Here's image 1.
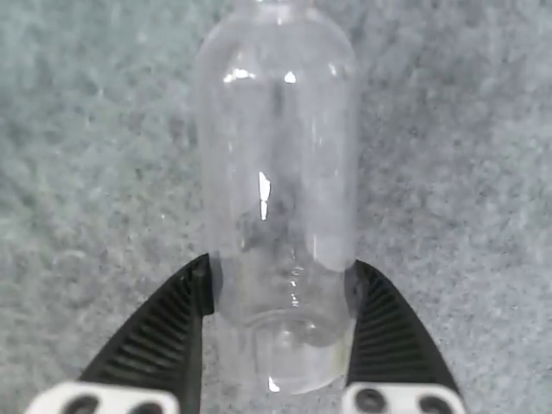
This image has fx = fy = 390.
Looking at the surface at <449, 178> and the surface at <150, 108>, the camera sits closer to the surface at <150, 108>.
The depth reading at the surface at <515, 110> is 0.137 meters.
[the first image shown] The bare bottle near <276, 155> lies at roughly 0.115 meters from the camera.
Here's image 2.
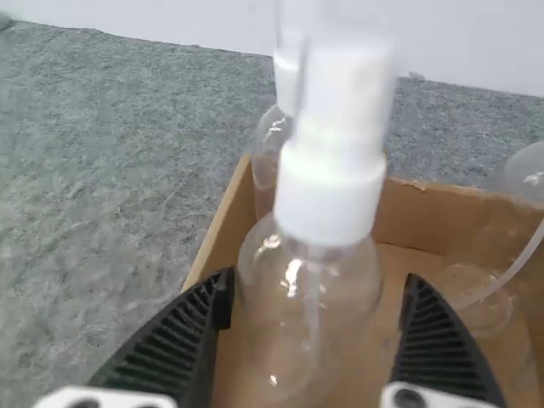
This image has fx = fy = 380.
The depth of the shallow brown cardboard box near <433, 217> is 0.196 meters.
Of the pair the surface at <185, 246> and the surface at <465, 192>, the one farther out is the surface at <185, 246>.
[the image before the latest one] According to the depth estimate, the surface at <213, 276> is 0.121 meters from the camera.
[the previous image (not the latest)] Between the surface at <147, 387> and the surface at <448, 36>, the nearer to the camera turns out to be the surface at <147, 387>.
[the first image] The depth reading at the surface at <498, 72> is 0.132 meters.
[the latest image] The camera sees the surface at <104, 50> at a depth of 0.345 meters.
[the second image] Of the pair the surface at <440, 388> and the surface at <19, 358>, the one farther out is the surface at <19, 358>.
